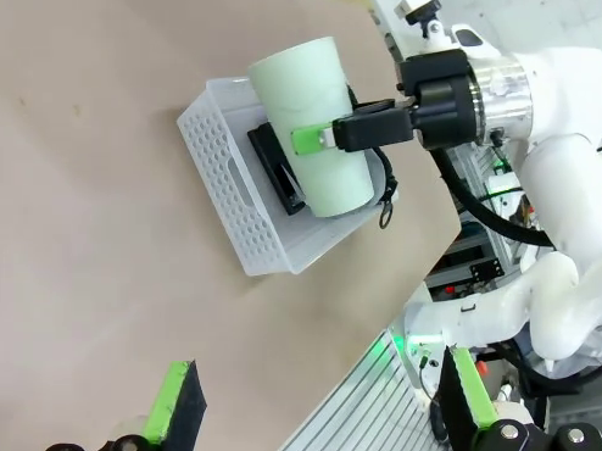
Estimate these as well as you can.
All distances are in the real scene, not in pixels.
Q1. How far is point x=4, y=63 located from point x=478, y=267? Round it. Reply in plain English.
A1. Looks like 73 in.

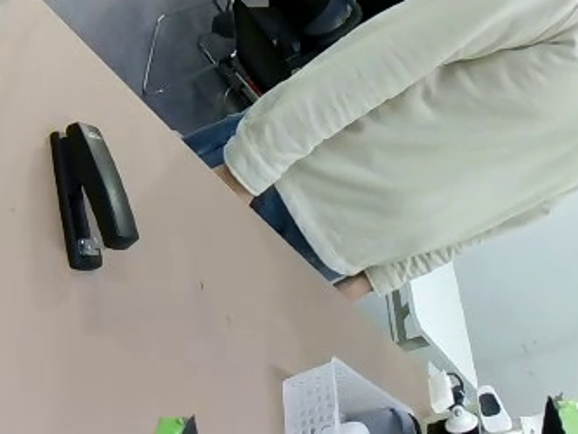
Q2. How far is point x=570, y=153 located from point x=45, y=21? Round it. Reply in plain English.
A2. Looks like 28 in.

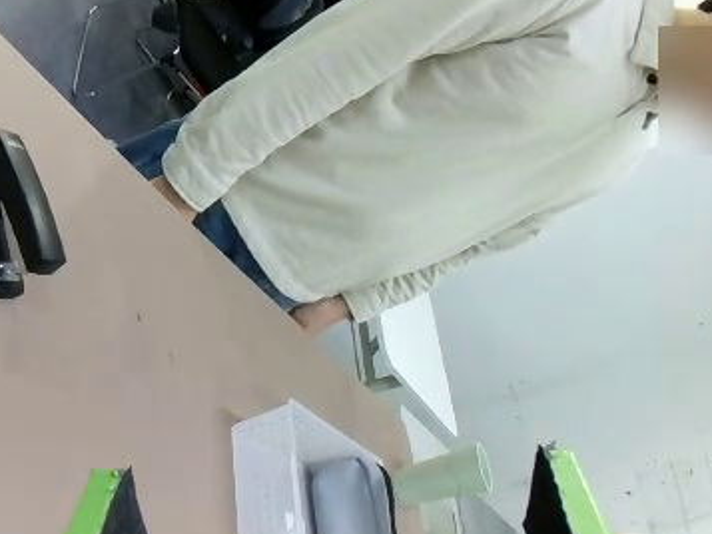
Q3. How far is point x=485, y=110 located from point x=312, y=377? Round it. Reply in plain English.
A3. Looks like 17 in.

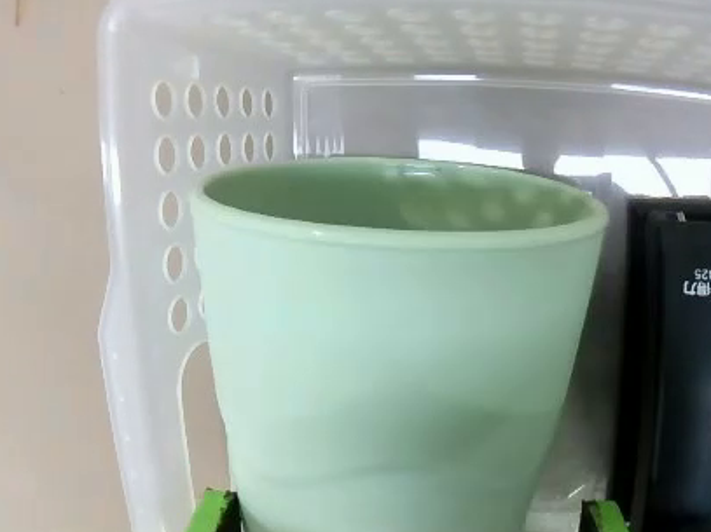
Q4. How far is point x=236, y=353 located from point x=75, y=325? Round it. Reply in plain English.
A4. Looks like 6 in.

